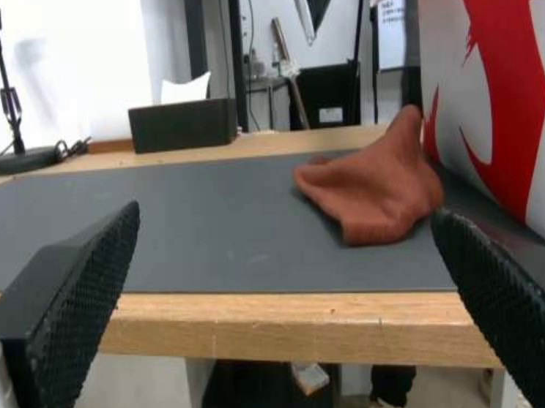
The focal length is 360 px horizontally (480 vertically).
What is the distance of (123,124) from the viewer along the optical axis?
92.4 cm

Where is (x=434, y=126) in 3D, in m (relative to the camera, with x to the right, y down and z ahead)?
(0.196, -0.071, 0.446)

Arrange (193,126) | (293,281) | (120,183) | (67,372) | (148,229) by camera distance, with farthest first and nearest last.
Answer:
(193,126) > (120,183) > (148,229) > (293,281) > (67,372)

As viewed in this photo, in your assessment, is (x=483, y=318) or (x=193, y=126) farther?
(x=193, y=126)

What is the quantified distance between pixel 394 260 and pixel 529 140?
12.3 centimetres

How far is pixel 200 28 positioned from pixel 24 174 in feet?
1.718

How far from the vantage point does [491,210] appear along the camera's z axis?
322 millimetres

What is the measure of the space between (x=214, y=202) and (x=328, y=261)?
7.70 inches

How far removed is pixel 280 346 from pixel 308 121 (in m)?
2.699

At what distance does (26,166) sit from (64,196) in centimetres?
33.2

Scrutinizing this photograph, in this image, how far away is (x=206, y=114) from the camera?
2.577 feet

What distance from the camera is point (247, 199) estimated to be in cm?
41.9

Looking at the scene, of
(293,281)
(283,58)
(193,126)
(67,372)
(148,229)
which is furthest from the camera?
(283,58)

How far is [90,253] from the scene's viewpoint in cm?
8.8

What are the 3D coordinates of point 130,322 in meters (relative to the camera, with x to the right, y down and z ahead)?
(-0.092, 0.057, 0.226)

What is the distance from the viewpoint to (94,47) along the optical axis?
897 millimetres

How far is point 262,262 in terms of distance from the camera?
0.907 feet

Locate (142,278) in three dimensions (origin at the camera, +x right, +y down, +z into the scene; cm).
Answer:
(-10.0, 4.3, 26.8)

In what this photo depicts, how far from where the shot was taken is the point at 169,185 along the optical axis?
0.524 metres

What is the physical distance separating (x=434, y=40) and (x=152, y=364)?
39.79 inches

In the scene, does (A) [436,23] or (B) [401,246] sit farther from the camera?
(A) [436,23]

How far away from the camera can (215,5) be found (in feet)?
3.788

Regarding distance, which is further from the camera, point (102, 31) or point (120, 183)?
point (102, 31)
